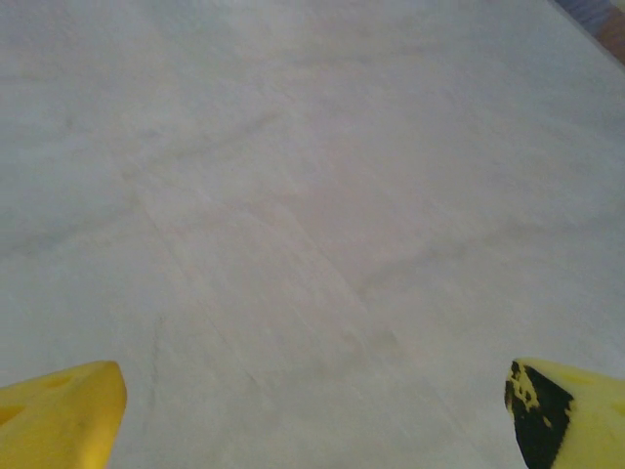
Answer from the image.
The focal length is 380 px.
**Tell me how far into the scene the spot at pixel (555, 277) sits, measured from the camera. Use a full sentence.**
The spot at pixel (555, 277) sits 6.5 in from the camera.

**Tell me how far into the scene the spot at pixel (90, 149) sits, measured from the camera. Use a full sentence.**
The spot at pixel (90, 149) sits 8.6 in from the camera.

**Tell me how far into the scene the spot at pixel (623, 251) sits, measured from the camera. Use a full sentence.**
The spot at pixel (623, 251) sits 6.9 in from the camera.

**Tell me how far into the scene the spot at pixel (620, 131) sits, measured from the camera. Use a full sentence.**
The spot at pixel (620, 131) sits 8.8 in from the camera.

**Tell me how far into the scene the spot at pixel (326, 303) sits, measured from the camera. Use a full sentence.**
The spot at pixel (326, 303) sits 6.3 in from the camera.

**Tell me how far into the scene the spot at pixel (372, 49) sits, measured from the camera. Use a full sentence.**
The spot at pixel (372, 49) sits 11.1 in from the camera.

